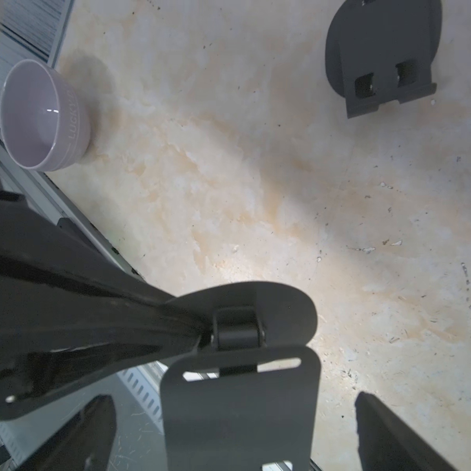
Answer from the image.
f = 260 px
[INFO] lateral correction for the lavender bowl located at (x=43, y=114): left
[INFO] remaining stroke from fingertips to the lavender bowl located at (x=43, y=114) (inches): 13
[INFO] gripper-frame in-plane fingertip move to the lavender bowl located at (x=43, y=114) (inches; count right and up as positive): (-10, 3)
